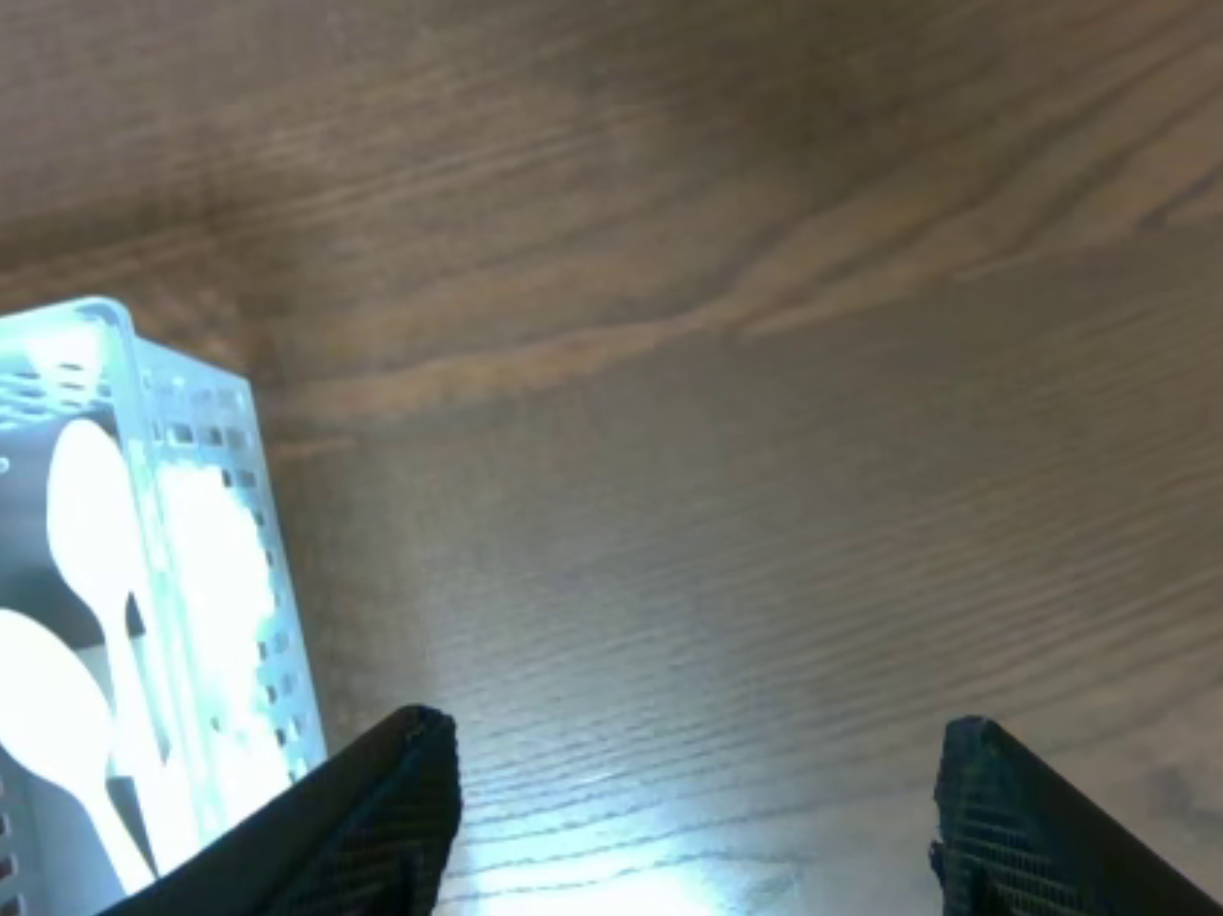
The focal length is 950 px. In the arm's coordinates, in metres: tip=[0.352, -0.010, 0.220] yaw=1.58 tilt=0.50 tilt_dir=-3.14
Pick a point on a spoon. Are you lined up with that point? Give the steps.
Spoon: at (36, 689)
Going straight down, the gripper lands at: (693, 589)
Gap right in the image ≈ -0.213 m
Gap up in the image ≈ -0.032 m
Image right, in the arm's axes = (cos(yaw), sin(yaw)) = (cos(1.58), sin(1.58)) = (-0.009, 1.000)
Image up, in the arm's axes = (-sin(yaw), cos(yaw)) = (-1.000, -0.009)
Move = gap right × image right + gap up × image up = -0.213 × (-0.009, 1.000) + (-0.032) × (-1.000, -0.009) = (0.034, -0.213) m
New position = tip + move = (0.352, -0.010) + (0.034, -0.213) = (0.386, -0.223) m
Length of the move = √(0.034² + (-0.213)²) = 0.216 m
Lined up (within 0.02 m)? 0.216 ≥ 0.02, so no
